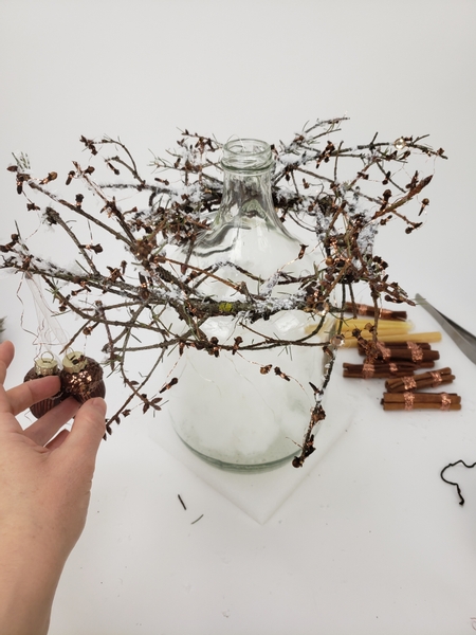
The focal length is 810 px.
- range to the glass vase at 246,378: 26.7 inches
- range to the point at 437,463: 30.2 inches
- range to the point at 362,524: 28.1 inches
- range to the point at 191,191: 26.4 inches
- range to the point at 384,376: 33.7 inches
